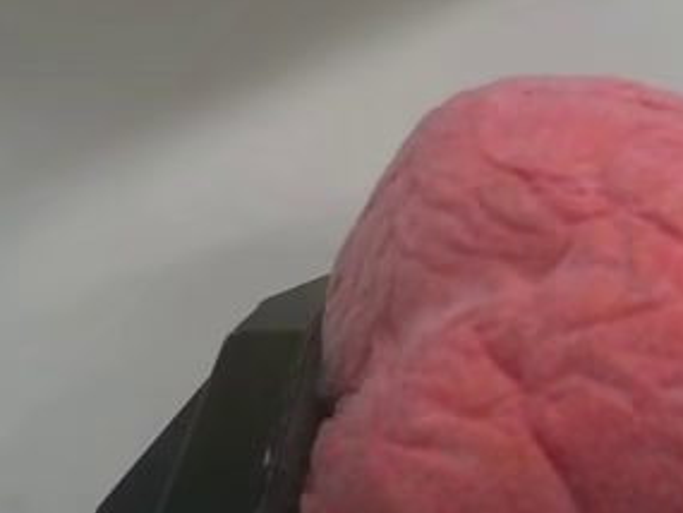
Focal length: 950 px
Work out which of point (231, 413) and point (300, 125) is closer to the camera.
point (231, 413)
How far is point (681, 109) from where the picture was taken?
0.071 meters
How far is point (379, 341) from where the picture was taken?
0.068 meters
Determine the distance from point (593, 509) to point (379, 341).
0.020 meters
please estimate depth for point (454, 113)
0.074 meters
